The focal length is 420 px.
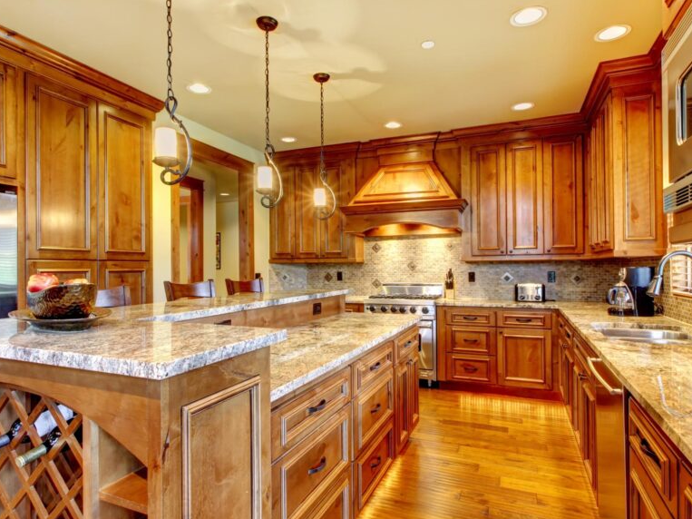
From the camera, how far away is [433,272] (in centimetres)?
499

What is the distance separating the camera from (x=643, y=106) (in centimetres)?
305

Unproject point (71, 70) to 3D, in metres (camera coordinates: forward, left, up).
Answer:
(2.86, 1.88, 1.29)

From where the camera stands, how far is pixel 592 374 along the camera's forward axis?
2022 millimetres

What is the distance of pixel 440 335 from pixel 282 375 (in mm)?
3130

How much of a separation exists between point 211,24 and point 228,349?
2190 mm

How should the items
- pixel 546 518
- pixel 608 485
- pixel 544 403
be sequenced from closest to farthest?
pixel 608 485, pixel 546 518, pixel 544 403

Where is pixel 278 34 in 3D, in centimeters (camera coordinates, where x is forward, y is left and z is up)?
(258, 41, 136)

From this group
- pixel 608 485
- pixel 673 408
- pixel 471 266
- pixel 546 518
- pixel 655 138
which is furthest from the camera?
pixel 471 266

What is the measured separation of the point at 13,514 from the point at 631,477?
1891 mm

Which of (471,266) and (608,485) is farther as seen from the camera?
(471,266)

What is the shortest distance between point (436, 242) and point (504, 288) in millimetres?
902

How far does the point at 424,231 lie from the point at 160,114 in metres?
3.02

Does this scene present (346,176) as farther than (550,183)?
Yes

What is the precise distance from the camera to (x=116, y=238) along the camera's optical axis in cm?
322

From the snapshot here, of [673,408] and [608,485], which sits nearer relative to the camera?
[673,408]

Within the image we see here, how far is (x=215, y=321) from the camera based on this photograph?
1.98 m

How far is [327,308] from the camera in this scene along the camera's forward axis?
311 cm

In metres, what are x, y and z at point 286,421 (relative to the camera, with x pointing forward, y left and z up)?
(1.39, 0.20, -0.54)

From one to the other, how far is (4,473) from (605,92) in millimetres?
4037

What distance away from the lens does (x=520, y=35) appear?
104 inches

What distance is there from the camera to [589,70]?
10.3 ft

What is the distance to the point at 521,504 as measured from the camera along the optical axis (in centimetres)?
226
